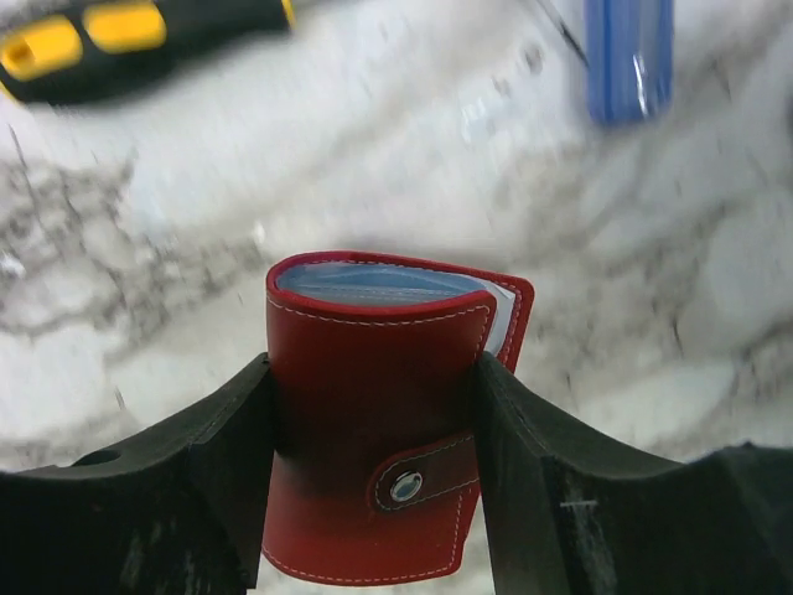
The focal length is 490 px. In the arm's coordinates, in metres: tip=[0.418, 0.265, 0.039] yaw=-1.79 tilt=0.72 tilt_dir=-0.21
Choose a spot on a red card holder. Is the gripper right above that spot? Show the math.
Red card holder: at (376, 480)
Spot straight below the gripper: (381, 364)
Error right in the picture ≈ -0.001 m
Error up in the picture ≈ -0.025 m
Picture right, in the arm's axes = (cos(yaw), sin(yaw)) = (cos(-1.79), sin(-1.79)) = (-0.217, -0.976)
Picture up, in the arm's axes = (-sin(yaw), cos(yaw)) = (0.976, -0.217)
Move = error right × picture right + error up × picture up = -0.001 × (-0.217, -0.976) + (-0.025) × (0.976, -0.217) = (-0.024, 0.006) m
Goal = tip + move = (0.418, 0.265) + (-0.024, 0.006) = (0.394, 0.271) m
Length of the move = √((-0.024)² + 0.006²) = 0.025 m
Lined up (within 0.02 m)? 0.025 ≥ 0.02, so no
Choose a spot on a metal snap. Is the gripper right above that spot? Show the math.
Metal snap: at (409, 482)
Spot straight below the gripper: (381, 364)
Error right in the picture ≈ 0.008 m
Error up in the picture ≈ -0.028 m
Picture right, in the arm's axes = (cos(yaw), sin(yaw)) = (cos(-1.79), sin(-1.79)) = (-0.217, -0.976)
Picture up, in the arm's axes = (-sin(yaw), cos(yaw)) = (0.976, -0.217)
Move = error right × picture right + error up × picture up = 0.008 × (-0.217, -0.976) + (-0.028) × (0.976, -0.217) = (-0.029, -0.002) m
Goal = tip + move = (0.418, 0.265) + (-0.029, -0.002) = (0.389, 0.263) m
Length of the move = √((-0.029)² + (-0.002)²) = 0.029 m
Lined up (within 0.02 m)? 0.029 ≥ 0.02, so no
